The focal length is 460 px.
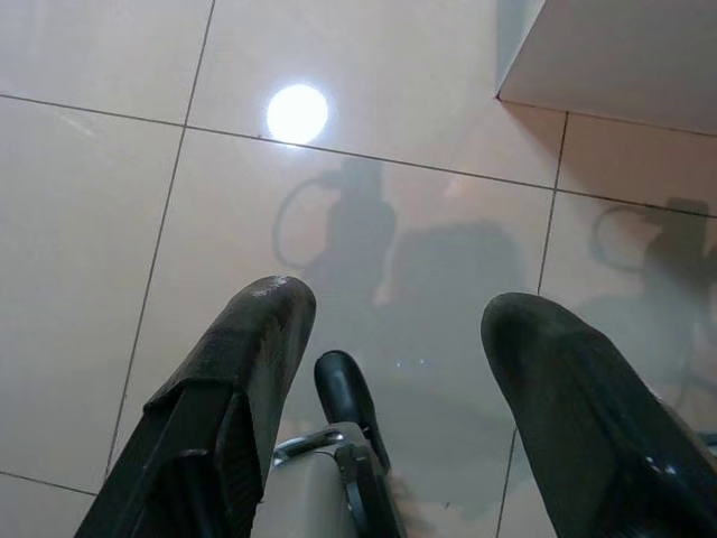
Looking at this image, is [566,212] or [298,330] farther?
[566,212]

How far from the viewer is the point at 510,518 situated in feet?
2.128

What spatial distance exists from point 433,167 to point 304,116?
0.682 ft

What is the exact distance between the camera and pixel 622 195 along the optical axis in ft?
2.147

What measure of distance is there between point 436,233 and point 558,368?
600mm

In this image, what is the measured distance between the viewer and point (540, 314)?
8.3 cm

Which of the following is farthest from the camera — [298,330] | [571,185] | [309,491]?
[571,185]

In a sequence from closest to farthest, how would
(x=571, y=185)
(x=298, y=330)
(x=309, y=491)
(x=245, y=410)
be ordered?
1. (x=245, y=410)
2. (x=298, y=330)
3. (x=309, y=491)
4. (x=571, y=185)

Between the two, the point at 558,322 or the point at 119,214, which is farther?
the point at 119,214

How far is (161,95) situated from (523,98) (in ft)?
1.788

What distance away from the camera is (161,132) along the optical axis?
682 millimetres

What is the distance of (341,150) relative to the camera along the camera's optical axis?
2.206ft

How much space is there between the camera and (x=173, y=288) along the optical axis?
68.2cm

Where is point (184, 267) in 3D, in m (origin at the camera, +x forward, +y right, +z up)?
(0.681, -0.268, 0.007)

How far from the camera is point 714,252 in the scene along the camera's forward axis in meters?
0.645

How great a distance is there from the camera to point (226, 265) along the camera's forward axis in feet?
2.229

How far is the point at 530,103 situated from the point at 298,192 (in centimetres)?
36.9

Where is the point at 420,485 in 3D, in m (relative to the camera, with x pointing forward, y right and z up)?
(0.656, 0.087, -0.312)

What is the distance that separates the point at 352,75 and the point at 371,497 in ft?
1.918

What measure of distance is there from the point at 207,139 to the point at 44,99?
0.272 meters

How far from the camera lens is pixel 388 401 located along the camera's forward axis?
66.2 cm

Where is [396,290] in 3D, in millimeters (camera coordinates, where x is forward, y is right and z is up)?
(668, 51, -28)

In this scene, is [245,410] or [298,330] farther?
[298,330]
